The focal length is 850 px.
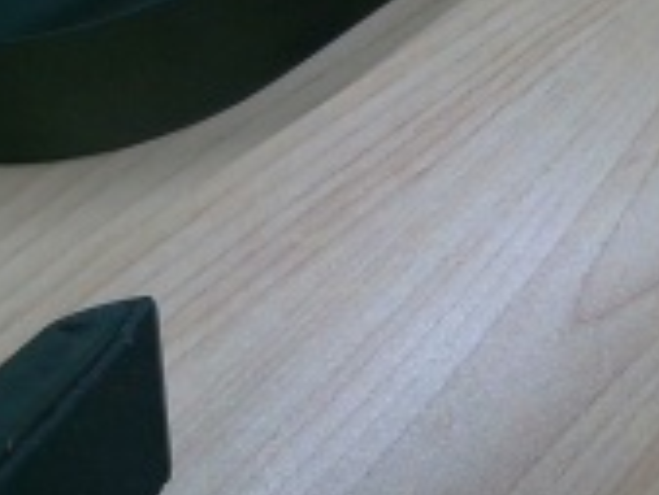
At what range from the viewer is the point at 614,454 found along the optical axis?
0.132m

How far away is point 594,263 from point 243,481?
2.95 inches

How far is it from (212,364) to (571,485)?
0.215 ft

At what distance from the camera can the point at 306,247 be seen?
0.168m

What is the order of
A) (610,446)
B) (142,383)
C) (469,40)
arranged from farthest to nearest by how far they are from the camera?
1. (469,40)
2. (610,446)
3. (142,383)

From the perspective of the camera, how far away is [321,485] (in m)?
0.135

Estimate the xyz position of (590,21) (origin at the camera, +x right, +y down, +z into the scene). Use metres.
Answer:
(0.063, -0.054, 0.200)

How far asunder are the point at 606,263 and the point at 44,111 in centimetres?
11.6

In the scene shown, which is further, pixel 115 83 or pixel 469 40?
pixel 469 40

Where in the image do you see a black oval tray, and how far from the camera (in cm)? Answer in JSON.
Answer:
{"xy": [64, 87], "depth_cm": 17.6}

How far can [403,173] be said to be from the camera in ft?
0.579

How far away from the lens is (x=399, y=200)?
0.172 m

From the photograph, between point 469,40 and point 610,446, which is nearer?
point 610,446

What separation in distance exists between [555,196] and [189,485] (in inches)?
3.50

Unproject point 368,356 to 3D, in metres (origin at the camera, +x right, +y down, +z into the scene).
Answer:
(0.007, 0.020, 0.150)

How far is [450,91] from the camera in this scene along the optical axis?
0.191 m

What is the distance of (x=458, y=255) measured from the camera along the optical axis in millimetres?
161

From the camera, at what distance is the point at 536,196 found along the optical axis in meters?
0.168
